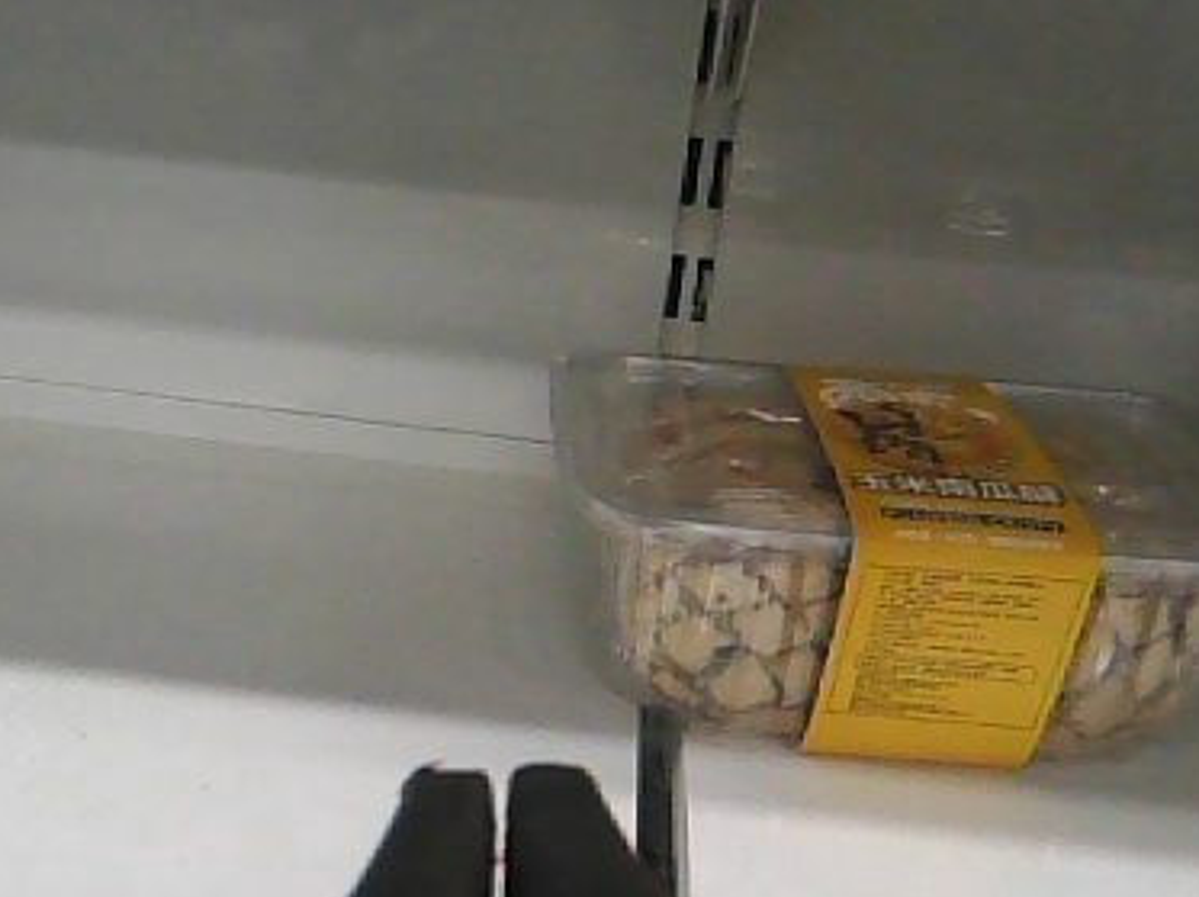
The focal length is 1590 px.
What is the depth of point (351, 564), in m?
0.622
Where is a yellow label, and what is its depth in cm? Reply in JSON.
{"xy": [972, 570], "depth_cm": 47.1}
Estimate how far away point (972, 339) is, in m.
0.668
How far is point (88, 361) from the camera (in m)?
0.718
